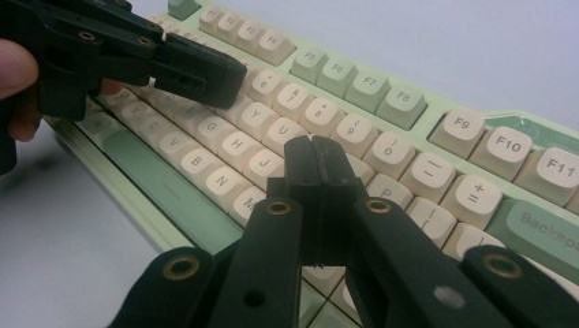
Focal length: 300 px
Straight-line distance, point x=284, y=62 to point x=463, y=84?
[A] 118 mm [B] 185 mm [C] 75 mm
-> [A] 118 mm
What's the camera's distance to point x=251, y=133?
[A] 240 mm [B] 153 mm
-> [B] 153 mm
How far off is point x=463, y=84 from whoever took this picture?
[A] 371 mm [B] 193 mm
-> [B] 193 mm
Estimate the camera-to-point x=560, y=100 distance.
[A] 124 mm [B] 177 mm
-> [B] 177 mm
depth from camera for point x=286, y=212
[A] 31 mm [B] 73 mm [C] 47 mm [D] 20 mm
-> [B] 73 mm
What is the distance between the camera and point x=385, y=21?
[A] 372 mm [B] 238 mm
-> [B] 238 mm
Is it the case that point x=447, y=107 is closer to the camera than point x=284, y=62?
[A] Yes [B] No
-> [A] Yes
